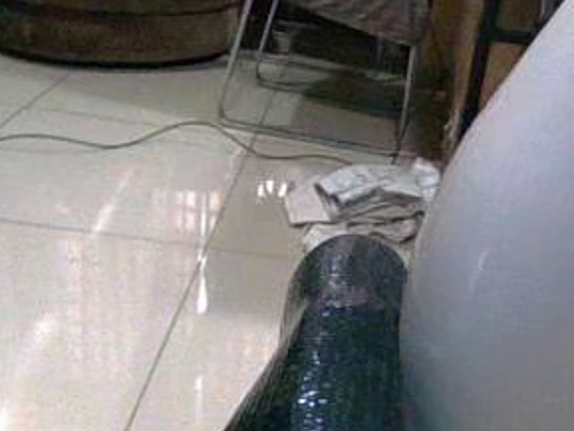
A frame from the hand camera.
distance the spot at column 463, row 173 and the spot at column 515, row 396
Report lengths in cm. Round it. About 2 centimetres apart.
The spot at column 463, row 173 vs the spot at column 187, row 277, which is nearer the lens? The spot at column 463, row 173 is closer to the camera.
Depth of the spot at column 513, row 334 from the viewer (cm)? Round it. Around 6 centimetres.
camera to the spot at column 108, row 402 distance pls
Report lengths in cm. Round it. Roughly 103 centimetres from the viewpoint.
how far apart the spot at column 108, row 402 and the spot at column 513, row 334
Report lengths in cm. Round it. Close to 103 centimetres.
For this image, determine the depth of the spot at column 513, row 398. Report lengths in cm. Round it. Depth: 6 centimetres.
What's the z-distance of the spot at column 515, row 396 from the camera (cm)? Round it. Close to 6 centimetres.
